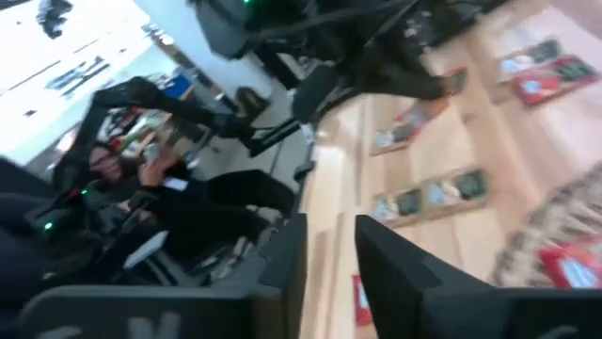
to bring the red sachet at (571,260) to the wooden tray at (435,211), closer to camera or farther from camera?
Farther
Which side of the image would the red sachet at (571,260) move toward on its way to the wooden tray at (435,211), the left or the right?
Left
